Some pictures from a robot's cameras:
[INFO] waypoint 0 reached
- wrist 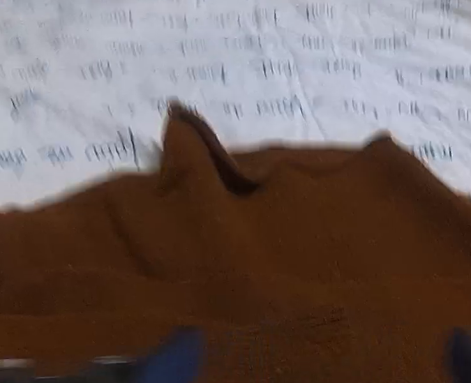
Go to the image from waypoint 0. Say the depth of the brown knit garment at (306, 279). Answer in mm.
216mm
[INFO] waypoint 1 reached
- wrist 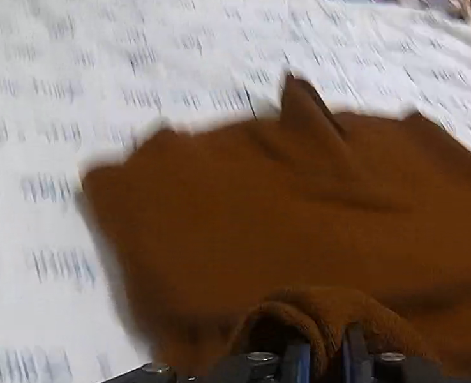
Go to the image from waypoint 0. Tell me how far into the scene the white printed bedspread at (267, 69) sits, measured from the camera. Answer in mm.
421mm
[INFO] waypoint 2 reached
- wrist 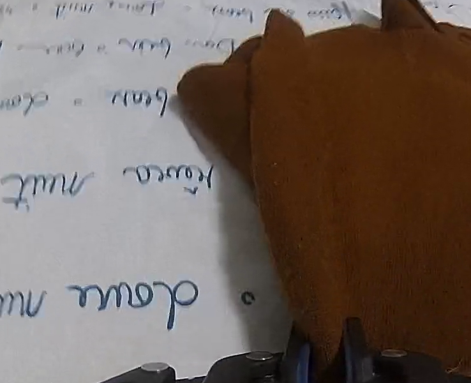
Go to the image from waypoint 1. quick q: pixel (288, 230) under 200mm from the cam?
no
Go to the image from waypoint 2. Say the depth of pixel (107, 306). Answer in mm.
168mm
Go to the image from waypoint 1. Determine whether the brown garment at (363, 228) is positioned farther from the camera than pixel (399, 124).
no
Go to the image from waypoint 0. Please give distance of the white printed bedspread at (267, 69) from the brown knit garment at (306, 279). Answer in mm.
254mm
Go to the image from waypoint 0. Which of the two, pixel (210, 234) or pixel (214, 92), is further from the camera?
pixel (214, 92)
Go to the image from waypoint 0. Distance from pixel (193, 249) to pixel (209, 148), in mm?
72mm
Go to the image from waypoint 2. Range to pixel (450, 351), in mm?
136mm
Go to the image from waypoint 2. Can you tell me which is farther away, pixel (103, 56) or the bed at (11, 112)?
pixel (103, 56)
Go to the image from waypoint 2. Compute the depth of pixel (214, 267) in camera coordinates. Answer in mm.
183mm
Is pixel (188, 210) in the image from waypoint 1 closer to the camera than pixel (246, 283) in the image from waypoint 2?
no
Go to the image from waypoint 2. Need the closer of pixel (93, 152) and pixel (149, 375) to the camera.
pixel (149, 375)
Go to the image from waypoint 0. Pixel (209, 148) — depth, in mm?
274mm
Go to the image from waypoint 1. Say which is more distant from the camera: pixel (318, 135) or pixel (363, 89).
pixel (363, 89)
